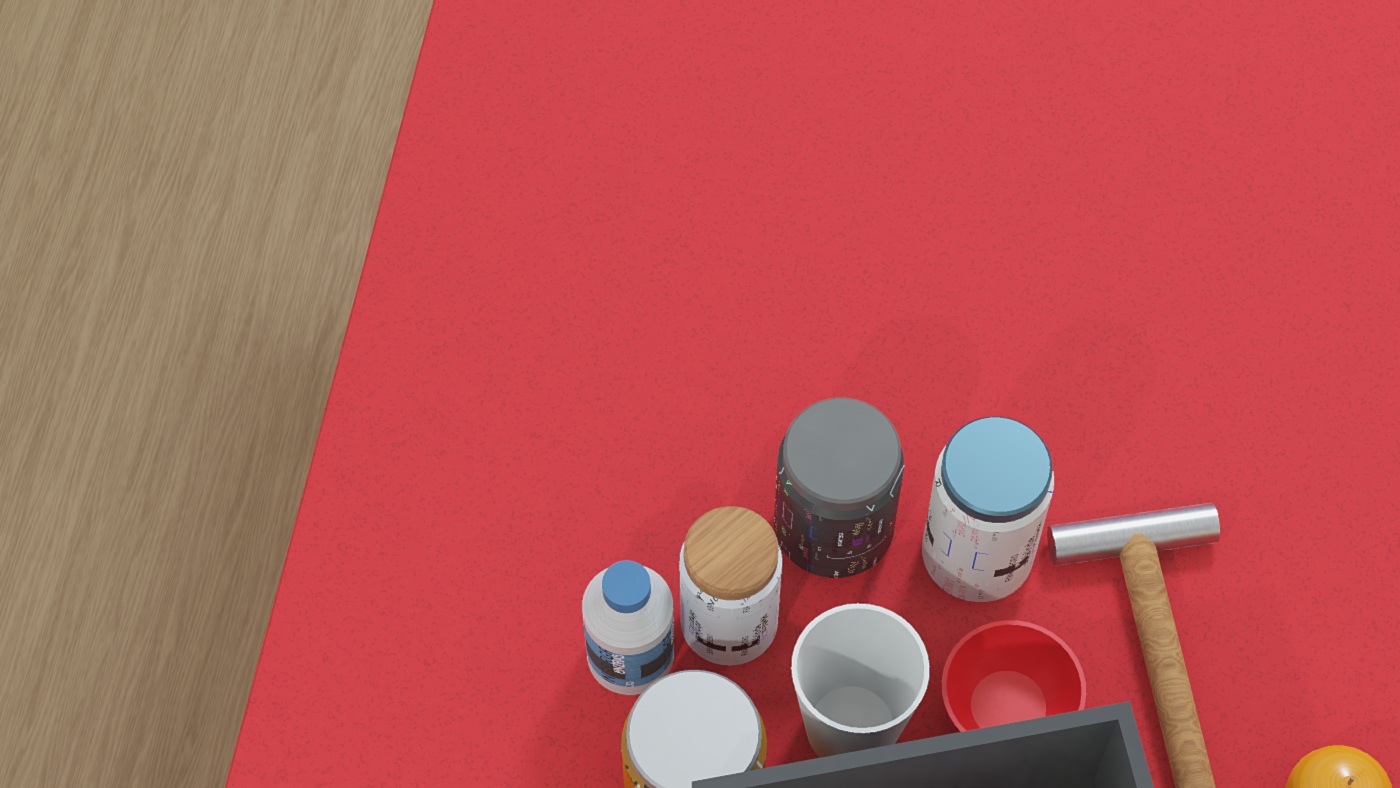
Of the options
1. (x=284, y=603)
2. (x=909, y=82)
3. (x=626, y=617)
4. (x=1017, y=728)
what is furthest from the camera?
(x=909, y=82)

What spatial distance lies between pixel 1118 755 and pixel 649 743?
0.281 m

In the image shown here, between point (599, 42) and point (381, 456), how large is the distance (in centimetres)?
36.4

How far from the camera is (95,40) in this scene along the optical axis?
9.568ft

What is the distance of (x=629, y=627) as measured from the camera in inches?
66.88

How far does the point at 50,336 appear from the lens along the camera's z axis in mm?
2757

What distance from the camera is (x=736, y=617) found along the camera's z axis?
1.710 m

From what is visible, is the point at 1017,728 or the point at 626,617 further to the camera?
the point at 626,617

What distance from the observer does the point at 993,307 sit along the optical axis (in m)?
1.909

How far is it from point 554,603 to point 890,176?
0.402 metres

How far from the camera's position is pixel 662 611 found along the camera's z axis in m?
1.709

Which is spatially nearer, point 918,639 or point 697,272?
point 918,639

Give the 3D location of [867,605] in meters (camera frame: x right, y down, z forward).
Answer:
(0.103, 0.131, 1.694)

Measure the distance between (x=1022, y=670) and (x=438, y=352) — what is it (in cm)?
45.6

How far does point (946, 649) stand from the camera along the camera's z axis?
1795 mm

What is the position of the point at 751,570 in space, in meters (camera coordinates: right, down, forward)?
(0.032, 0.108, 1.687)

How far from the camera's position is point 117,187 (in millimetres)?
2835
